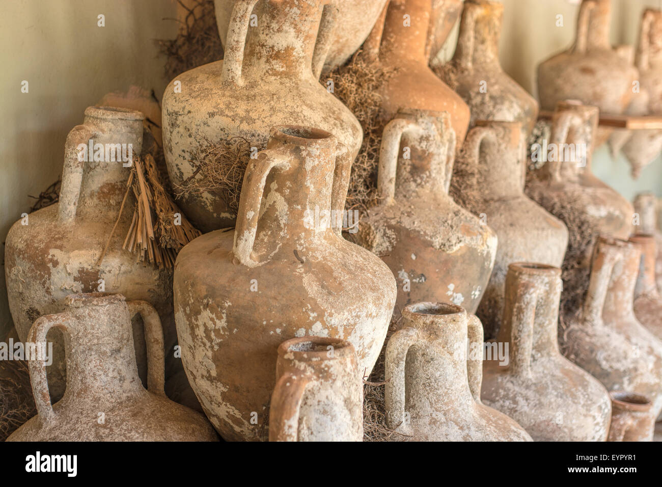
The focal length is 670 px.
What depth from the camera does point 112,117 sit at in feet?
5.06

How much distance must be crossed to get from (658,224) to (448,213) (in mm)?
2847

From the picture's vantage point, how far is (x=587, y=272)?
2.23 meters

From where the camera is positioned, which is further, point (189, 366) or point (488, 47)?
point (488, 47)

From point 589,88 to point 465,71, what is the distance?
83 centimetres

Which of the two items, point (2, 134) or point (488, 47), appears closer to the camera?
point (2, 134)

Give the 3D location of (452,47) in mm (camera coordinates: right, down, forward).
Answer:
(535, -864, 2928)

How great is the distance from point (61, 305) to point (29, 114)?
498mm

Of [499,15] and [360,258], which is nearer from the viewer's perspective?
[360,258]

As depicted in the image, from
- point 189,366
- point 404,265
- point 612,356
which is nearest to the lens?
point 189,366

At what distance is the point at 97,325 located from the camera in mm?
1347

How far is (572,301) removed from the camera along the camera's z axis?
2.23 metres

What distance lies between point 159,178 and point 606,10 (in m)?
2.28

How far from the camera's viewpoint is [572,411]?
1.73 metres

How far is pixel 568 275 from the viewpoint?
7.39 feet

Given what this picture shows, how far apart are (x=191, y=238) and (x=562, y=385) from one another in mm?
1037

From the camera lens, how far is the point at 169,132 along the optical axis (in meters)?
1.53

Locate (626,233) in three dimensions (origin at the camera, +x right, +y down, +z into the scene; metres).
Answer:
(1.05, -0.04, 2.38)

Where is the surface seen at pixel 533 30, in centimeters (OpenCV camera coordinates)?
(100, -105, 327)

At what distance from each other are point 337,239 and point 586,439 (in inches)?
35.5

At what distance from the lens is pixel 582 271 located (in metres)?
2.24

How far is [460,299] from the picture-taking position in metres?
1.71

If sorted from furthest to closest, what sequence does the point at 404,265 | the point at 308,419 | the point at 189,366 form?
the point at 404,265
the point at 189,366
the point at 308,419
